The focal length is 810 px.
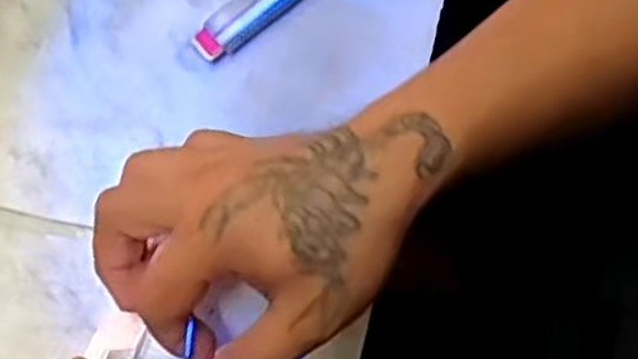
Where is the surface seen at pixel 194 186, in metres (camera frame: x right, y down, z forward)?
(-0.052, 0.003, 0.349)

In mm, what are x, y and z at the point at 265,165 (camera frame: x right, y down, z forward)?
(-22, -6, 348)

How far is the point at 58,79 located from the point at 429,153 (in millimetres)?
280

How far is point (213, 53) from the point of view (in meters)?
0.51

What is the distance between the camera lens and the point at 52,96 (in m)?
0.52

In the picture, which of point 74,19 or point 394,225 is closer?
point 394,225

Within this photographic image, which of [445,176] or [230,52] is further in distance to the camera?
[230,52]

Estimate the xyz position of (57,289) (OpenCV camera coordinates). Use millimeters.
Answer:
(-152, 64, 493)

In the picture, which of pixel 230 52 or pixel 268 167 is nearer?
pixel 268 167

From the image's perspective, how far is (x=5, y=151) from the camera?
0.51 metres

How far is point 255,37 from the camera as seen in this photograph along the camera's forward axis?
50.6 cm

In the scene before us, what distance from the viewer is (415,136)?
1.114 ft

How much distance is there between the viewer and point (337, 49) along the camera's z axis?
0.50m

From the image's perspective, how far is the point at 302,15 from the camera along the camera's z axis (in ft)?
1.66

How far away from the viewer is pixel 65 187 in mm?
505

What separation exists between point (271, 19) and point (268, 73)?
3.4 cm

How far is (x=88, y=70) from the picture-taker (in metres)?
0.52

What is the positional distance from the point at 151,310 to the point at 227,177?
0.224ft

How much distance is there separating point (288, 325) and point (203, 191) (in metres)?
0.07

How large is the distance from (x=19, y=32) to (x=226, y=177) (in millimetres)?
246

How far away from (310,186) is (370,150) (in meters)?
0.03
